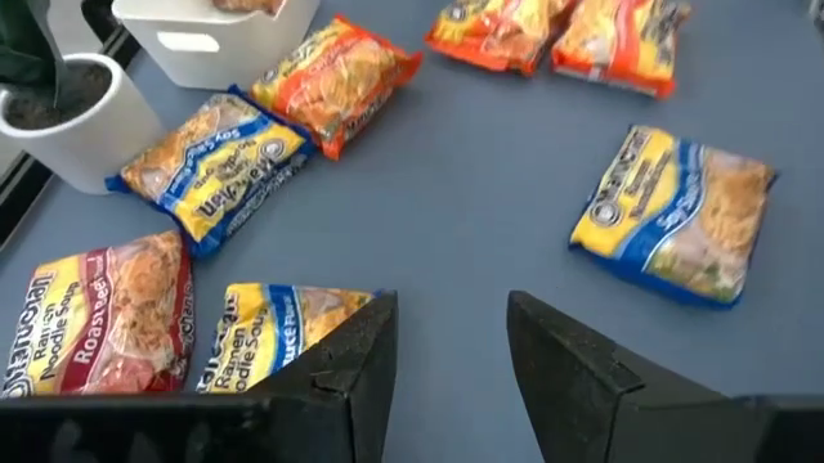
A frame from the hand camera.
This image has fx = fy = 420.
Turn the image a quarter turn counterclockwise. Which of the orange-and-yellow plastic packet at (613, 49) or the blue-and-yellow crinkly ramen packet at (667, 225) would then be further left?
The orange-and-yellow plastic packet.
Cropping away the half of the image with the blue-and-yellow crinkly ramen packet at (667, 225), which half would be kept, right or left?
Left.
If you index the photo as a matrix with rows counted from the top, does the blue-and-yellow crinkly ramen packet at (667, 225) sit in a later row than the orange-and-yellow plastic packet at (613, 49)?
Yes.
